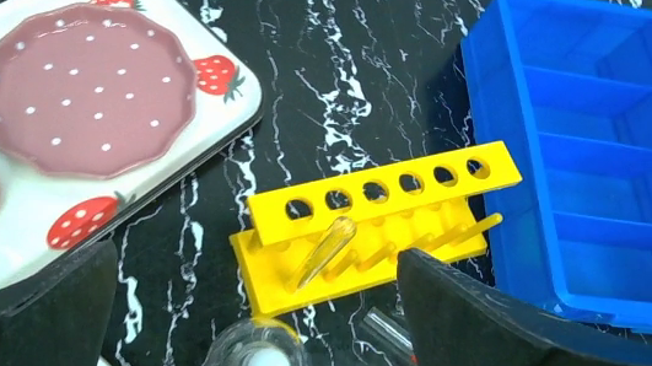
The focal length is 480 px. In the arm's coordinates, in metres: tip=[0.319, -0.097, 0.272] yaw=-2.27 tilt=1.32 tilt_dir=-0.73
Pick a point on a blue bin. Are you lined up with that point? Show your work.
Blue bin: pixel (560, 269)
Where the gripper would land if lowered vertically: (214, 351)
Error right in the image ≈ 0.264 m
Error up in the image ≈ 0.065 m
Image right, in the arm's axes = (cos(yaw), sin(yaw)) = (cos(-2.27), sin(-2.27)) = (-0.644, -0.765)
Image up, in the arm's axes = (-sin(yaw), cos(yaw)) = (0.765, -0.644)
Move = error right · image right + error up · image up = 0.264 · (-0.644, -0.765) + 0.065 · (0.765, -0.644) = (-0.120, -0.244) m
Goal = tip + move = (0.319, -0.097) + (-0.120, -0.244) = (0.199, -0.341) m
Length of the move = √((-0.120)² + (-0.244)²) = 0.272 m
Lined up (within 0.02 m)? 0.272 ≥ 0.02, so no
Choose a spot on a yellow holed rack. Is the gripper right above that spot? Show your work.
Yellow holed rack: pixel (442, 190)
Where the gripper would land if lowered vertically: (214, 351)
Error right in the image ≈ 0.169 m
Error up in the image ≈ 0.122 m
Image right, in the arm's axes = (cos(yaw), sin(yaw)) = (cos(-2.27), sin(-2.27)) = (-0.644, -0.765)
Image up, in the arm's axes = (-sin(yaw), cos(yaw)) = (0.765, -0.644)
Move = error right · image right + error up · image up = 0.169 · (-0.644, -0.765) + 0.122 · (0.765, -0.644) = (-0.016, -0.208) m
Goal = tip + move = (0.319, -0.097) + (-0.016, -0.208) = (0.303, -0.305) m
Length of the move = √((-0.016)² + (-0.208)²) = 0.209 m
Lined up (within 0.02 m)? 0.209 ≥ 0.02, so no
